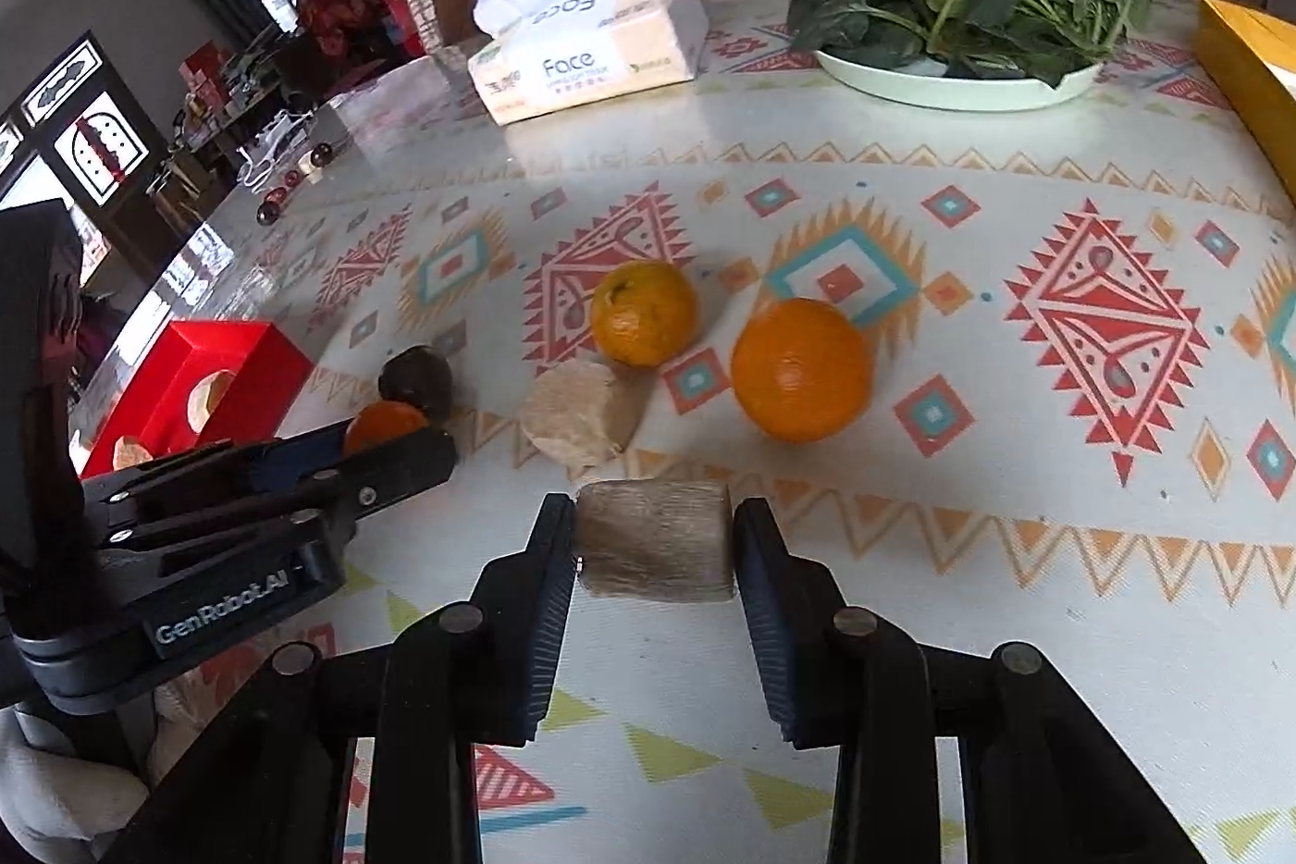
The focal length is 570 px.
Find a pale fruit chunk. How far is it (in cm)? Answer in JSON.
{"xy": [584, 408], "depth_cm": 15.6}
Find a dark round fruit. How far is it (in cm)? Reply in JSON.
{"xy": [419, 378], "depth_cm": 19.2}
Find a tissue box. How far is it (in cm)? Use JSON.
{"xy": [604, 44], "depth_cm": 28.9}
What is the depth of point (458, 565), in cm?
15.9
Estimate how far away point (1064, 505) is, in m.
0.108
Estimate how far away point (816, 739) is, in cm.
6.4
